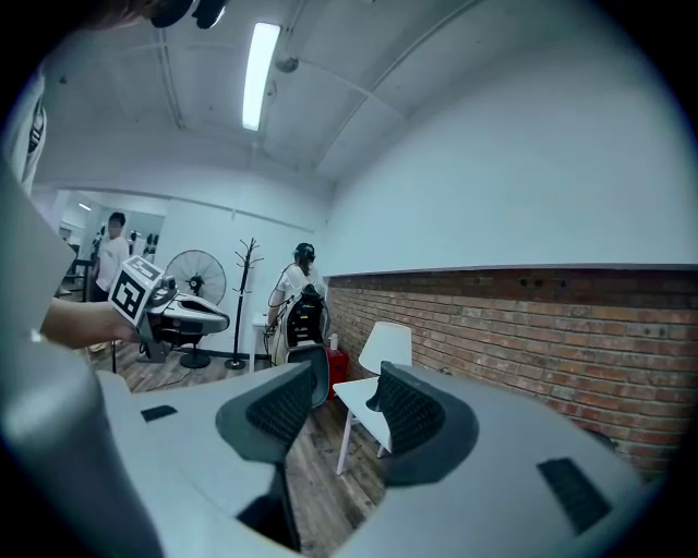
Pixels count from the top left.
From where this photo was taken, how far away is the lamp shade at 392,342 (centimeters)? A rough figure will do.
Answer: Approx. 57 centimeters.
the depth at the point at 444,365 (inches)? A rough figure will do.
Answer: Approx. 33 inches.
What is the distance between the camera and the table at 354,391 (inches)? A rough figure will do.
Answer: Approx. 28 inches.
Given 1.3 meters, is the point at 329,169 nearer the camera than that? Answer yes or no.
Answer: No.
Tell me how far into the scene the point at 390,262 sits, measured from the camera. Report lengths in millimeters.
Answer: Approx. 1224 millimeters.
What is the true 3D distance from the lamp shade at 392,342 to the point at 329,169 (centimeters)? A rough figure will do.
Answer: Approx. 274 centimeters.
